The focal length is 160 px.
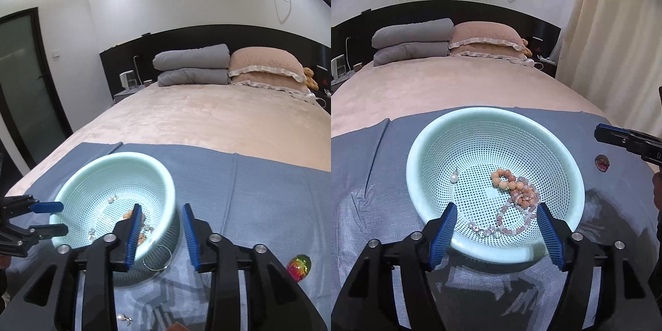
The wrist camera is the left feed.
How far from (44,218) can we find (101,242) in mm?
351

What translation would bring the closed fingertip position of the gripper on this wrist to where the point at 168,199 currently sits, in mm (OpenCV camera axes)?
(7, 3, 65)

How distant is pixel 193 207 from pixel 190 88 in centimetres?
93.5

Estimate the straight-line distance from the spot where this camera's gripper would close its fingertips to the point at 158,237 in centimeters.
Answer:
5.0

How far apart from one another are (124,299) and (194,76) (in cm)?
128.2

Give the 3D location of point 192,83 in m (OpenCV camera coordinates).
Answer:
(0.218, -0.648, 1.105)

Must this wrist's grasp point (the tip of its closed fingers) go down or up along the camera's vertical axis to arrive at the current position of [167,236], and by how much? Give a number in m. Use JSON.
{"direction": "down", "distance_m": 0.073}

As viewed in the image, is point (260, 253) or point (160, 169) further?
point (160, 169)

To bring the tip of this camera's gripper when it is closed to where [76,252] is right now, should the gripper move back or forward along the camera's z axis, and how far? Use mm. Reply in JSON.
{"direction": "back", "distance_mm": 62}

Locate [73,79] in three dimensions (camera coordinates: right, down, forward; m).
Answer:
(-1.078, -1.032, 1.409)

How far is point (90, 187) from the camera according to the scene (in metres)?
0.28

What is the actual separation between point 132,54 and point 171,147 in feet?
5.63

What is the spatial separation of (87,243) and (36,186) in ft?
1.20

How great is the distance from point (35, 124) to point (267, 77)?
2.12m

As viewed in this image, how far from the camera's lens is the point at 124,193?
30.2 centimetres

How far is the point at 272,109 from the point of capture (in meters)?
0.55

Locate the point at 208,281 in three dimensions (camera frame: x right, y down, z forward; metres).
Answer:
(0.061, 0.158, 0.164)

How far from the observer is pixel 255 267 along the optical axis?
0.06 m

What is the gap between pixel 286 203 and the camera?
223 millimetres

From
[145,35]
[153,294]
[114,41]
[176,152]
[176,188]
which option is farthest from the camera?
[114,41]

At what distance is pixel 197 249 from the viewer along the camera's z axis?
3.07 inches

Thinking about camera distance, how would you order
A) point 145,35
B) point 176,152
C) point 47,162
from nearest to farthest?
point 176,152 → point 47,162 → point 145,35

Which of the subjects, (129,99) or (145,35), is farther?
(145,35)

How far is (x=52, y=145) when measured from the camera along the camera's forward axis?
138.6 cm

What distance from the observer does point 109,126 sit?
26.04 inches

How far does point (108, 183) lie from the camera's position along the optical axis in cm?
30.1

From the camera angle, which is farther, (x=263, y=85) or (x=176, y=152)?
(x=263, y=85)
